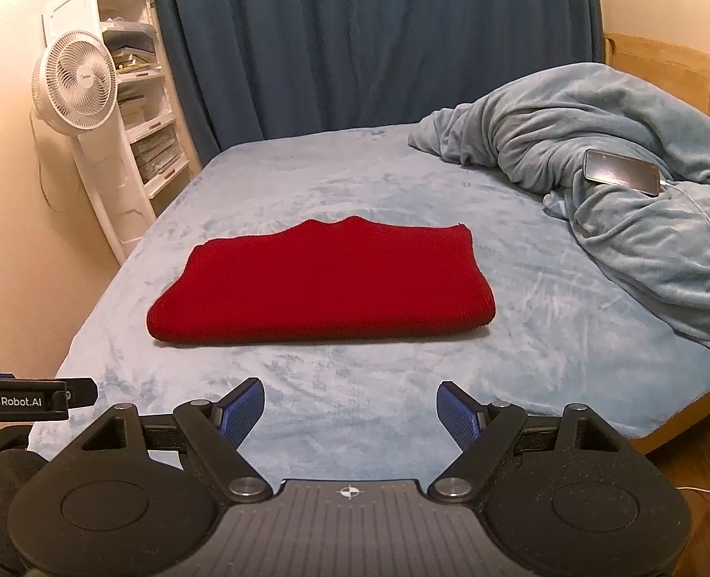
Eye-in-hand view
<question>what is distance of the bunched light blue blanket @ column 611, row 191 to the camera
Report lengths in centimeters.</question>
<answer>I'd estimate 48.1 cm.</answer>
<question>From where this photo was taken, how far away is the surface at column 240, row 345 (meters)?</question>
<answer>Around 0.458 m.</answer>
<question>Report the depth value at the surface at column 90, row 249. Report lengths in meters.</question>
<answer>Somewhere near 1.040 m.</answer>
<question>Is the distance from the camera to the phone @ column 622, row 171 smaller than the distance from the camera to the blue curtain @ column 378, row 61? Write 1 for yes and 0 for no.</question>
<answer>1</answer>
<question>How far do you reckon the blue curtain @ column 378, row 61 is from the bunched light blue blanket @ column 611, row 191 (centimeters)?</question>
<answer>Roughly 118.4 cm in a straight line.</answer>
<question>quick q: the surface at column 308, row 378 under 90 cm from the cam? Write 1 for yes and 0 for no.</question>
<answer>1</answer>
